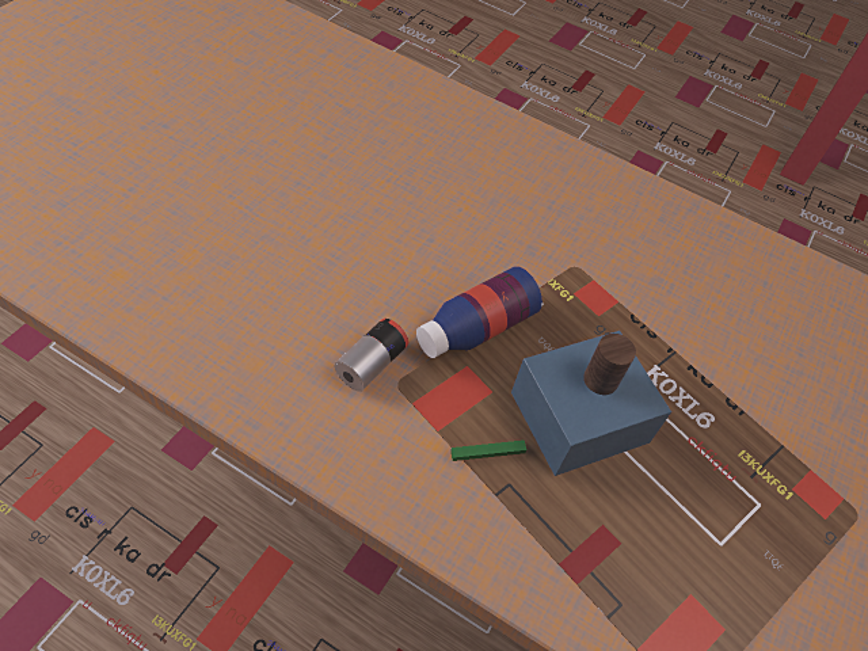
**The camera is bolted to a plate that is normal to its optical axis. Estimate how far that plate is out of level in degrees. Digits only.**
36

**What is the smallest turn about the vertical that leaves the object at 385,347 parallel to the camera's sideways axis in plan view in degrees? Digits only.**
52

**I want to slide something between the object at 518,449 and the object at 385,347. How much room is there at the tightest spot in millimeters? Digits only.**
89

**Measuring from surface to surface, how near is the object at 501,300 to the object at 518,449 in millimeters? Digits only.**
82

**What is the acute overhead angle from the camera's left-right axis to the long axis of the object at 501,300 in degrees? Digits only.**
36

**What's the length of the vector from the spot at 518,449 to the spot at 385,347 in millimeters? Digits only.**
141

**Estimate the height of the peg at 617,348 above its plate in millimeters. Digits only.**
45

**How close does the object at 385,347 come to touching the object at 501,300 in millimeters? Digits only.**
9

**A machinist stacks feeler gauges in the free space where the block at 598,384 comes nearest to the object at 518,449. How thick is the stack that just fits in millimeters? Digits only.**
12

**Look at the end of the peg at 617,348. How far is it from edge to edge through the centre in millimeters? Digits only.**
29

